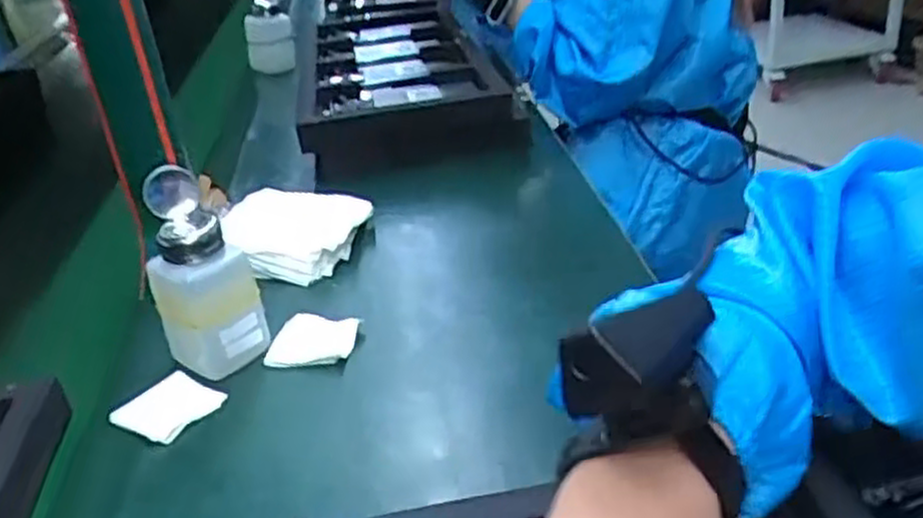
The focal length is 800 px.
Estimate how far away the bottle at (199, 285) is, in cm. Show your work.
Edges: (164, 164), (232, 374)
Real span ≈ 14.5 cm
Span in pixels = √((232 − 164)² + (374 − 164)²) = 221 px
Distance from the camera = focal length × real span / span in pixels = 800 × 14.5 / 221 = 52.5 cm
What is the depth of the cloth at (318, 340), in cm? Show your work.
Edges: (263, 363), (360, 320)
Real span ≈ 7.4 cm
Span in pixels = √((360 − 263)² + (363 − 320)²) = 106 px
Distance from the camera = focal length × real span / span in pixels = 800 × 7.4 / 106 = 55.8 cm
